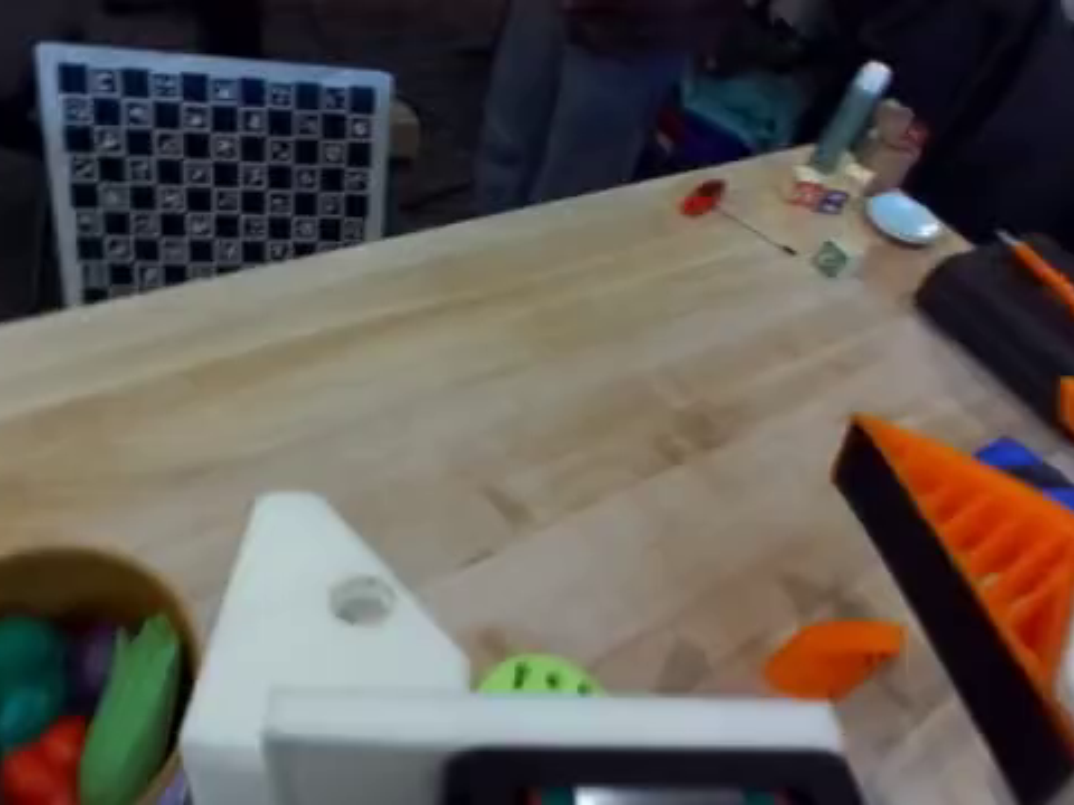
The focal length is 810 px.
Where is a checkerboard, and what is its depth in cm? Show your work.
Location: (213, 164)
Opposite edges: (48, 176), (390, 132)
Apparent span = √((390 − 48)² + (176 − 132)²) = 345 px
Physical span ≈ 65.2 cm
Distance from the camera = focal length × physical span / apparent span = 810 × 65.2 / 345 = 153.1 cm
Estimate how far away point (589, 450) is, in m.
0.627
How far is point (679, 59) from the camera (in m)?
1.254
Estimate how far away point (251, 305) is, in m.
0.663
